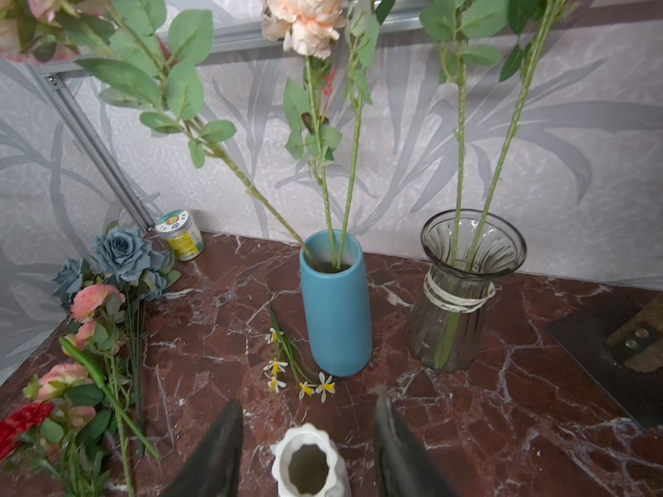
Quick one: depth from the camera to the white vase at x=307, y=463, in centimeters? Roughly 24.4cm from the viewpoint.
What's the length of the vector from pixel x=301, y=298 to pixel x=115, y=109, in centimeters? Close to 54.6cm.
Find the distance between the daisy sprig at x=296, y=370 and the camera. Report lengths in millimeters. 451mm.
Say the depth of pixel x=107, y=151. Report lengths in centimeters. Maybe 64.1cm.
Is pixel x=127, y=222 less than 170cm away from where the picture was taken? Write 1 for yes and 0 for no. 1
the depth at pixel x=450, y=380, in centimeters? The camera is 42.7cm from pixel x=450, y=380.
